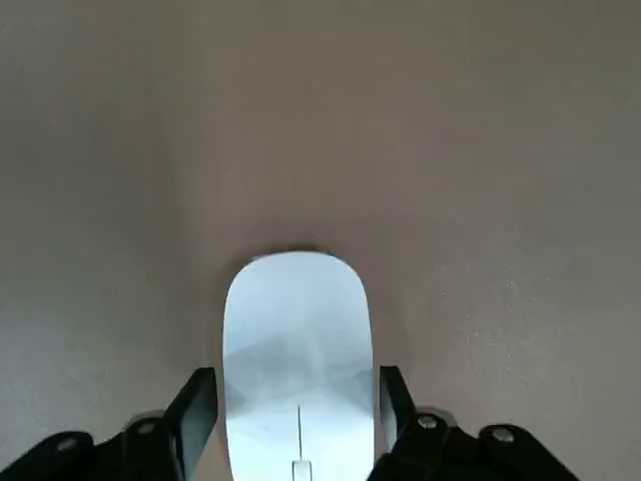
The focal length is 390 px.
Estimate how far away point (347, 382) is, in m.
0.153
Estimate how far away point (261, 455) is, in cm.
15.3
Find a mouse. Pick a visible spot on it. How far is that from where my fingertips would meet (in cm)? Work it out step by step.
Where the fingertips would meet: pixel (300, 378), depth ≈ 15.6 cm
Mouse: pixel (296, 331), depth ≈ 15.1 cm
Ahead = object depth - fingertip depth = 15.1 - 15.6 = -0.5 cm
Right of the fingertips ≈ -0.1 cm
Down from the fingertips ≈ -2.0 cm
Distance = sqrt(ahead^2 + right^2 + down^2) = sqrt((-0.5)^2 + (-0.1)^2 + (-2.0)^2) = 2.1 cm
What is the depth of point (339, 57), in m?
0.165
